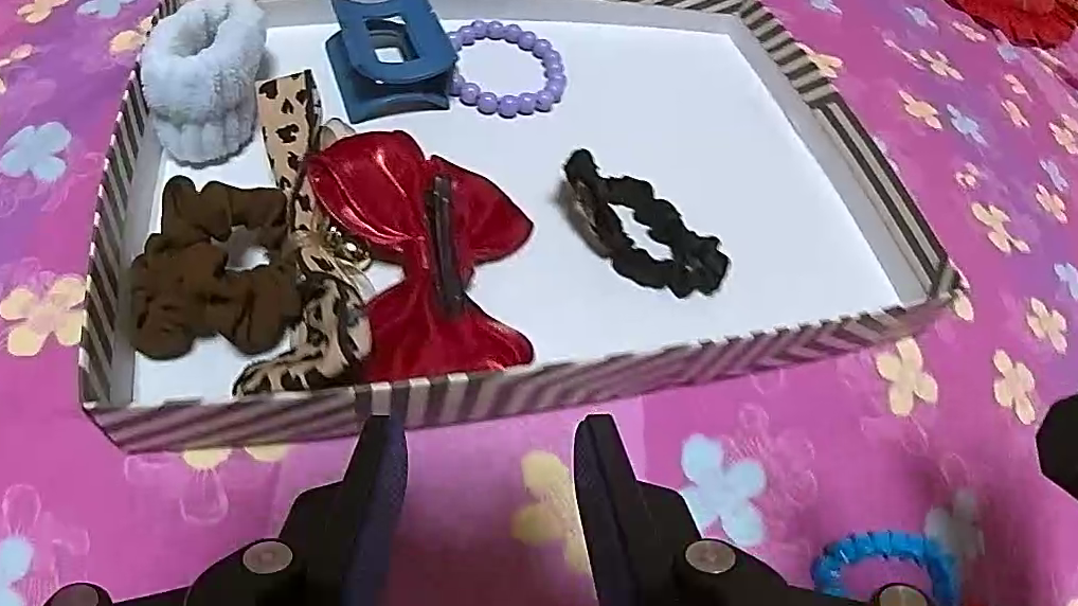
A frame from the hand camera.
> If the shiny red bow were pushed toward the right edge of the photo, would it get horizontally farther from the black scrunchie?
no
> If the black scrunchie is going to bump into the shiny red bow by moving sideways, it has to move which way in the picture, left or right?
left
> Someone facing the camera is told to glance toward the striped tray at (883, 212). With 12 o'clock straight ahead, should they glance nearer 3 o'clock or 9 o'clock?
9 o'clock
